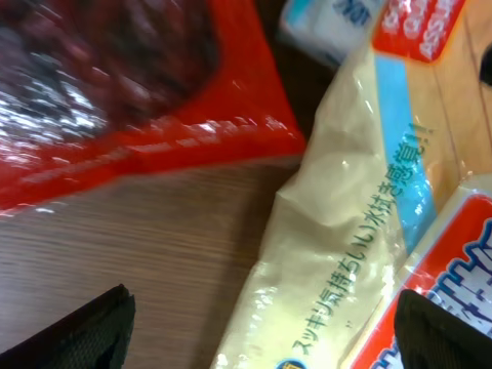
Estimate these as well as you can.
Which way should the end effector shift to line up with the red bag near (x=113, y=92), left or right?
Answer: Left.
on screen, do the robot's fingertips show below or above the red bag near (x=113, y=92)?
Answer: Below.
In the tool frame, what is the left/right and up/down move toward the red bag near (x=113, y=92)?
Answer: Left 4.6 centimetres and up 5.4 centimetres.
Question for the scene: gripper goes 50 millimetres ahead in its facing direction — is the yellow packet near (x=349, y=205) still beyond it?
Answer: No.
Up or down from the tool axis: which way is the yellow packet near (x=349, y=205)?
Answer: Up.
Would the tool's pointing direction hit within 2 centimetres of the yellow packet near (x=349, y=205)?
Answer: No.
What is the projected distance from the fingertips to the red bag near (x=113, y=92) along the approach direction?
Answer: 3.2 centimetres.
